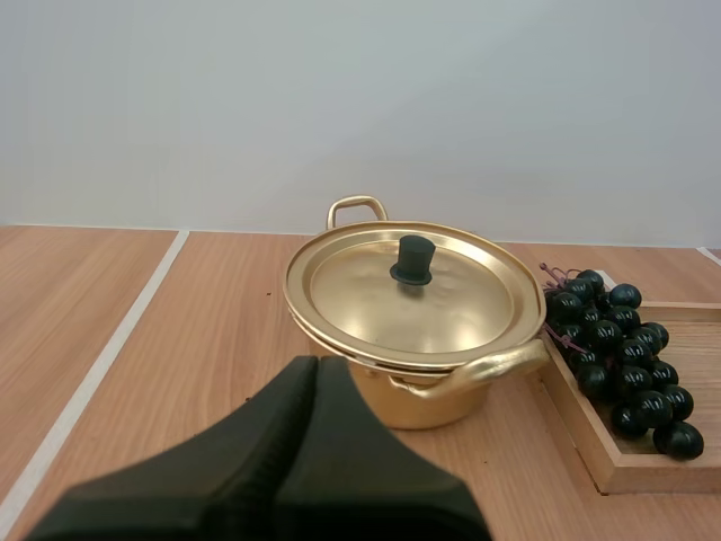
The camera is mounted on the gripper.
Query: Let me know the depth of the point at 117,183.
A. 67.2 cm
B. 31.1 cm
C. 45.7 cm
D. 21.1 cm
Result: C
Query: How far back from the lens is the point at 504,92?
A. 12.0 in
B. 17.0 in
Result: B
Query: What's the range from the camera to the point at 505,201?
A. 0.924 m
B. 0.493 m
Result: B
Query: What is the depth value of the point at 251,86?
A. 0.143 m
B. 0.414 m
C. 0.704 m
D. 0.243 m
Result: B
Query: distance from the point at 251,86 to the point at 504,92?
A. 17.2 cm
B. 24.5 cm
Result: B
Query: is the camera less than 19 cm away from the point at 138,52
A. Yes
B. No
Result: B
